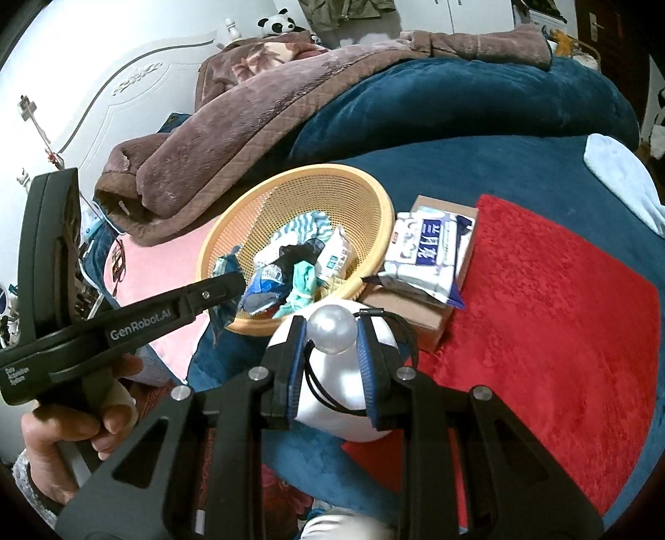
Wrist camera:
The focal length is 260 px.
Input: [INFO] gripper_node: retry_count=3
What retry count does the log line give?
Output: The log line gives a retry count of 3.
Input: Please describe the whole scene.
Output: A hand-held gripper is pointed at a bed covered with dark blue bedding, a brown blanket and a bright red cloth. A yellow-tan basket holding cloths and other small items sits in the middle, next to a cardboard box with a white and blue packet on it. A white headboard and a panda toy are in the background.
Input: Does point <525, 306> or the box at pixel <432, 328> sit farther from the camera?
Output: point <525, 306>
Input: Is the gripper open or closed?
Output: The gripper is open, with a gap between its two jaws.
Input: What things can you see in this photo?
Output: There is a basket of small items, a packet, a cardboard box, a red cloth, blankets, a bed, a panda toy and a hand-held gripper.
